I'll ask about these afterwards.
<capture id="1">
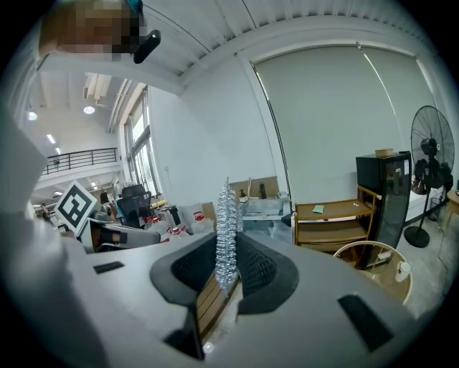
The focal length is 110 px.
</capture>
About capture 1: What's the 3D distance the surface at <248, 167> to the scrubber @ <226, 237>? 1237 millimetres.
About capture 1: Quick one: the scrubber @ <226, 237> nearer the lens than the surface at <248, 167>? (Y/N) Y.
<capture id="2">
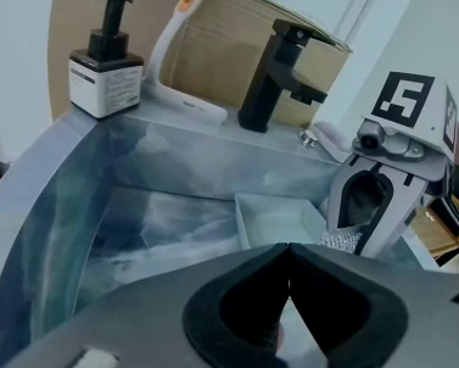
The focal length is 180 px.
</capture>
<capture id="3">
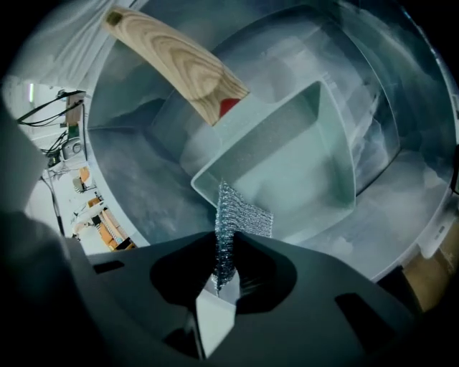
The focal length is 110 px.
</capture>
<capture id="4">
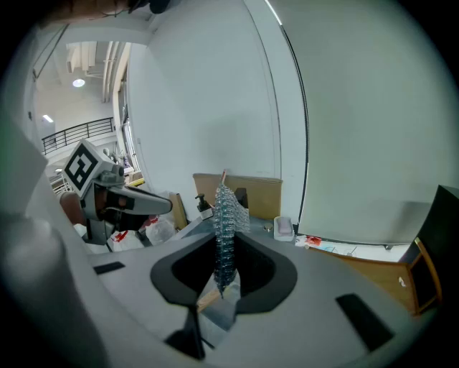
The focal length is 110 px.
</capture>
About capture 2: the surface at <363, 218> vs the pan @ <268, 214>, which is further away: The pan @ <268, 214>.
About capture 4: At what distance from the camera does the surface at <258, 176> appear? 498 millimetres.
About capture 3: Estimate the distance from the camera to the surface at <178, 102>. 145 millimetres.
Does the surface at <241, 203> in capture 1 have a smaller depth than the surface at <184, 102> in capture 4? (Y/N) N.
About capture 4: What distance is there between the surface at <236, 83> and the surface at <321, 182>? 620 millimetres.
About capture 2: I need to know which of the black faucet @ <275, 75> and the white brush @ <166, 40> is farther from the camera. The white brush.
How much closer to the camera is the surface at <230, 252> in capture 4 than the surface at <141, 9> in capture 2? 142 millimetres.
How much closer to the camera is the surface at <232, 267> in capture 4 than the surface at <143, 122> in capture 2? 146 millimetres.
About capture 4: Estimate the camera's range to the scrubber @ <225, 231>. 94 millimetres.
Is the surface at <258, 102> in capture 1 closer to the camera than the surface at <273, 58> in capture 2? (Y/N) N.
